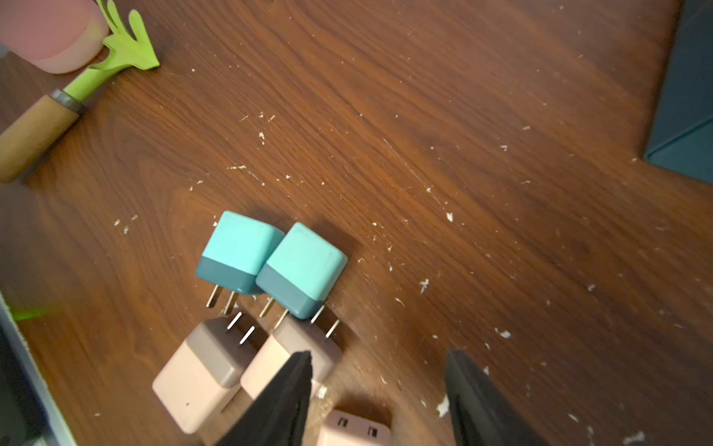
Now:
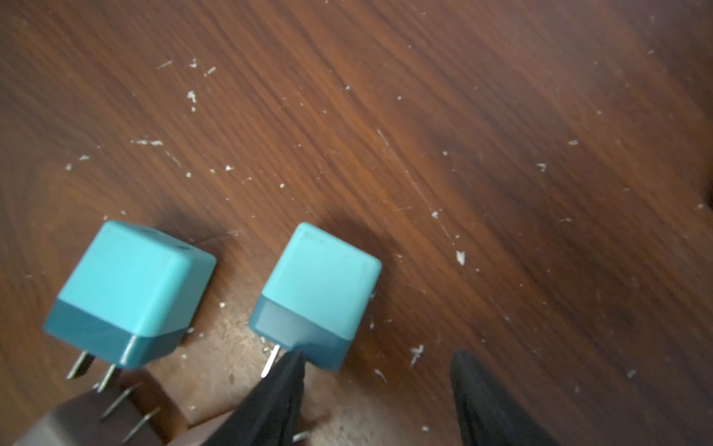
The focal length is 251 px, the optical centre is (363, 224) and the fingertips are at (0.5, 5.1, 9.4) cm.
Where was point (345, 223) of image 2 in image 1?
[366, 202]
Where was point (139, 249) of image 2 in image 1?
[244, 224]
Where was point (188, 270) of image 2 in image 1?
[272, 234]
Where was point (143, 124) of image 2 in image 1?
[233, 156]
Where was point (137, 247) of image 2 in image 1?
[243, 223]
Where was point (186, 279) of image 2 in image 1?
[271, 240]
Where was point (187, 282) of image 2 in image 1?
[271, 242]
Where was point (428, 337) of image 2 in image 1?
[431, 273]
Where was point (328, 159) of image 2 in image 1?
[352, 162]
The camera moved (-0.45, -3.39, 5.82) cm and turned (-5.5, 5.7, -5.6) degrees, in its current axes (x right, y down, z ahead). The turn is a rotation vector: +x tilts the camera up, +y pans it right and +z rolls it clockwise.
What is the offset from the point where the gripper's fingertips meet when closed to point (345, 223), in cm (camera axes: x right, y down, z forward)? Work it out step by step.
Same point in image 1: (366, 202)
Lens distortion: small
Corrected for the turn = (366, 202) rotated by (5.5, -5.7, 5.6) degrees = (344, 177)
Parallax in y = 177 - 223 = -46 px
Pixels from centre = 177 - 224 = -47 px
Depth = (focal length * move down - pixels from centre * move ahead) / parallax = (251 * (-3.39) - (-47) * 5.82) / (-46) = (-850.89 - (-273.54)) / (-46) = -577.35 / (-46) = 12.6 cm
Right of the camera = (x - centre x) * depth / focal length = (345 - 363) * 12.6 / 251 = -0.9 cm
Down from the camera = (y - centre y) * depth / focal length = (223 - 224) * 12.6 / 251 = -0.1 cm
Offset = (right, down, depth) - fingertips = (-0.9, -0.1, 12.6) - (0.5, 5.1, 9.4) = (-1.4, -5.2, 3.2) cm
Would closing now pinch that exact spot? no
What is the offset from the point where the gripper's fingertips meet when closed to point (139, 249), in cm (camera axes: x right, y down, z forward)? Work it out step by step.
Same point in image 1: (244, 224)
Lens distortion: small
Corrected for the turn = (244, 224) rotated by (5.5, -5.7, 5.6) degrees = (213, 186)
Parallax in x = 213 - 139 = 74 px
Pixels from centre = 213 - 363 = -150 px
Depth = (focal length * move right - pixels from centre * move ahead) / parallax = (251 * (-0.45) - (-150) * 5.82) / 74 = (-112.95 - (-873)) / 74 = 760.05 / 74 = 10.3 cm
Right of the camera = (x - centre x) * depth / focal length = (139 - 363) * 10.3 / 251 = -9.2 cm
Down from the camera = (y - centre y) * depth / focal length = (249 - 224) * 10.3 / 251 = 1.0 cm
Offset = (right, down, depth) - fingertips = (-9.2, 1.0, 10.3) - (0.5, 5.1, 9.4) = (-9.7, -4.1, 0.9) cm
Would closing now pinch that exact spot? no
